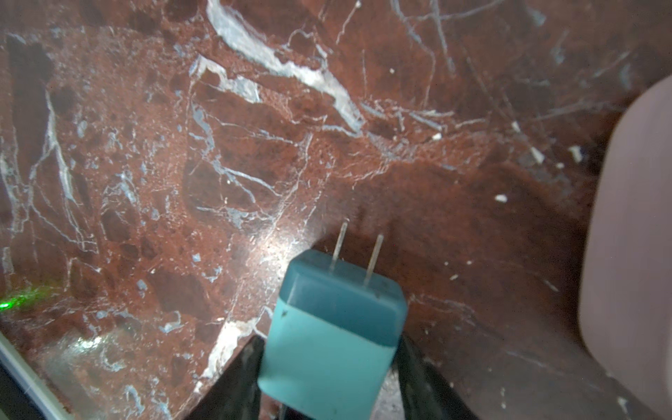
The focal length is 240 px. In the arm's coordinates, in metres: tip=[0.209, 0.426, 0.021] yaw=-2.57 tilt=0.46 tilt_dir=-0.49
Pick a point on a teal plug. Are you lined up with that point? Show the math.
Teal plug: pixel (334, 327)
Going straight down, the gripper lands at: (324, 347)
Offset right in the image: about 0.007 m
Offset up in the image: about 0.018 m
Image right, in the arm's axes = (cos(yaw), sin(yaw)) = (cos(-2.57), sin(-2.57)) = (-0.841, -0.541)
Image up, in the arm's axes = (-sin(yaw), cos(yaw)) = (0.541, -0.841)
Move = offset right * image right + offset up * image up = 0.007 * (-0.841, -0.541) + 0.018 * (0.541, -0.841) = (0.004, -0.019) m
Goal = tip + move = (0.209, 0.426) + (0.004, -0.019) = (0.213, 0.407) m
Length of the move = sqrt(0.004^2 + (-0.019)^2) = 0.019 m
Lined up (within 0.02 m)? 0.019 < 0.02, so yes
